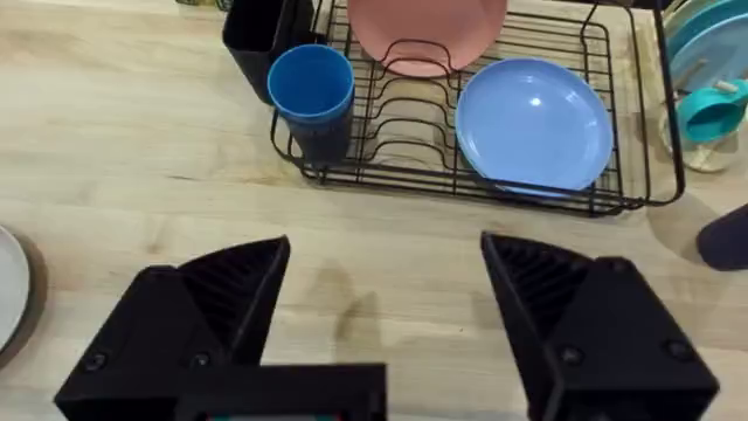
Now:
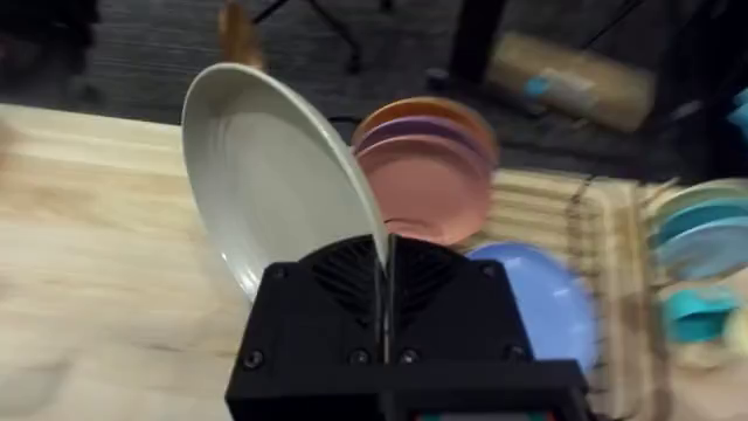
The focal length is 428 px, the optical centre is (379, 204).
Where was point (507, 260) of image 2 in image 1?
[522, 75]
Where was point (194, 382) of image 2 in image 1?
[215, 207]
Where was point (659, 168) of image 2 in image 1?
hidden
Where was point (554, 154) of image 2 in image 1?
hidden
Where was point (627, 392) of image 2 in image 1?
[635, 195]
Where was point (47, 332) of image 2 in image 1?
[55, 169]
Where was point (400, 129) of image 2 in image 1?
out of view
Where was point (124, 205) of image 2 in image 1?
[112, 45]
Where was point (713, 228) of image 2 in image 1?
[734, 22]
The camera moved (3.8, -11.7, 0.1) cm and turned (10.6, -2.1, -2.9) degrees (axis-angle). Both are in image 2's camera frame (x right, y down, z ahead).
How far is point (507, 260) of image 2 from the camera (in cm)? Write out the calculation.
Match in image 1: (522, 75)
Lens distortion: small
Without the rotation = (522, 75) rotated by (-10.6, 2.1, 2.9) degrees = (538, 164)
Shift in y = 164 − 260 = -96 px
Pixels from centre = 164 − 204 = -40 px
Depth = (focal length × move down − pixels from centre × move ahead) / shift = (428 × (-11.7) − (-40) × 0.1) / (-96) = (-5007.6 − (-4)) / (-96) = -5003.6 / (-96) = 52.1 cm
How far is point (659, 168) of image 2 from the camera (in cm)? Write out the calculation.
Match in image 1: hidden, so can't triangulate
Depth ≈ 180.9 cm
